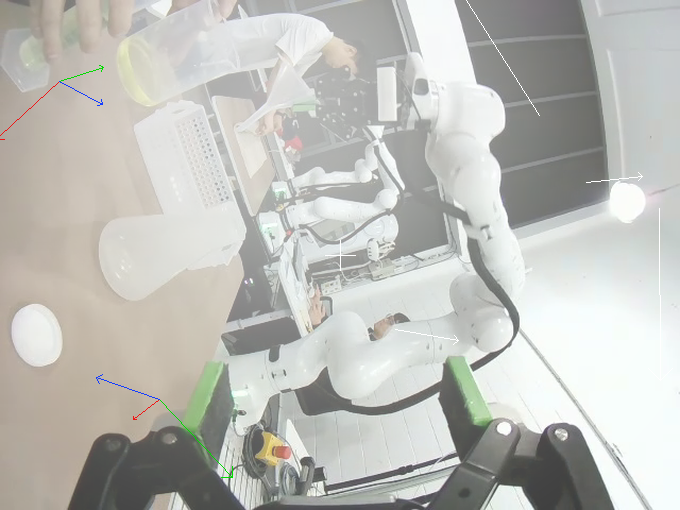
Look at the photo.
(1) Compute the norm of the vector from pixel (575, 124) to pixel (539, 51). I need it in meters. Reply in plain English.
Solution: My estimate is 1.20 m.
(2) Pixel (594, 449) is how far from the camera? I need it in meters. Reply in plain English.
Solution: It's about 2.11 m away.
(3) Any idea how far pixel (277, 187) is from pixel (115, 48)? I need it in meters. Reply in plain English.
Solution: It's about 2.06 m.
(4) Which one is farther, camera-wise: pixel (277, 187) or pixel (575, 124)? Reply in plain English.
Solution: Pixel (575, 124) is further away.
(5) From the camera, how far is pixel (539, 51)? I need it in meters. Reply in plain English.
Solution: The depth is 4.03 m.
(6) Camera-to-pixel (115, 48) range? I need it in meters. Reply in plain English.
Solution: Pixel (115, 48) sits about 0.50 m away.
